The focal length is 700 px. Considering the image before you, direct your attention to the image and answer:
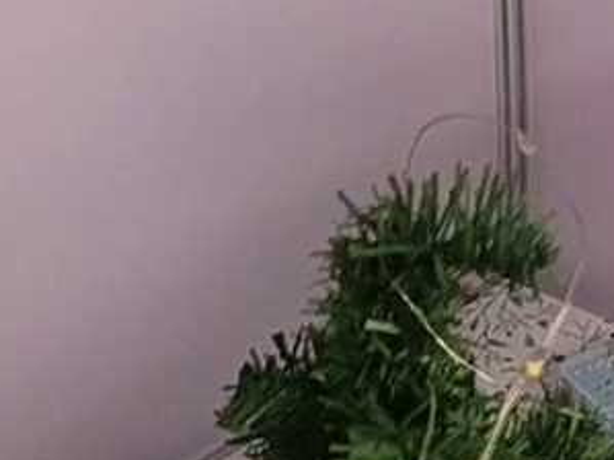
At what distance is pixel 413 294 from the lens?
19.5cm

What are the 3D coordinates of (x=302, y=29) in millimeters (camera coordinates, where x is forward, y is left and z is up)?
(673, 6, 197)

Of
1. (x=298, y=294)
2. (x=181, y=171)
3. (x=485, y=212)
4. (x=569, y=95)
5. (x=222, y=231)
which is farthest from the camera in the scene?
(x=569, y=95)

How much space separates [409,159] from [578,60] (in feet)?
0.805

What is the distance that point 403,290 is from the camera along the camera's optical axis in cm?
19.4

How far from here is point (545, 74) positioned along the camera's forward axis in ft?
2.780

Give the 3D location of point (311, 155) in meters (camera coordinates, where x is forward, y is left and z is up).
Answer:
(0.723, -0.004, 0.078)

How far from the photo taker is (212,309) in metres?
0.698

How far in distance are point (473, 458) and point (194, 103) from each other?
49.5cm

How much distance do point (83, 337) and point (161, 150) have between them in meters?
0.183

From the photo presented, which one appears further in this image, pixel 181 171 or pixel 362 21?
pixel 362 21

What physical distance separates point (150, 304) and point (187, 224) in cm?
8.4

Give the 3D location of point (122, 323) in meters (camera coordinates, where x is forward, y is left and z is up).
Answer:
(0.637, 0.173, -0.086)

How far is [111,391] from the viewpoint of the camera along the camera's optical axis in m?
0.648

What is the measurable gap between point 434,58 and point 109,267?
44.0 centimetres

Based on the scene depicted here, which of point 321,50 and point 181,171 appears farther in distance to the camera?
point 321,50

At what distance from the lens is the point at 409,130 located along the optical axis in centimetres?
80.3

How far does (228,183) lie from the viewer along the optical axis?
2.202 feet

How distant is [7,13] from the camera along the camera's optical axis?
49.4 centimetres

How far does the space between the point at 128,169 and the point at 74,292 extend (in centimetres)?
11.9

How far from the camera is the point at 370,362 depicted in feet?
0.660

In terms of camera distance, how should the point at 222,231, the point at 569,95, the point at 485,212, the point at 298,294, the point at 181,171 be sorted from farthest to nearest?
the point at 569,95 > the point at 298,294 > the point at 222,231 > the point at 181,171 > the point at 485,212

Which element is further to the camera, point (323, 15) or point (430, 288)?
point (323, 15)
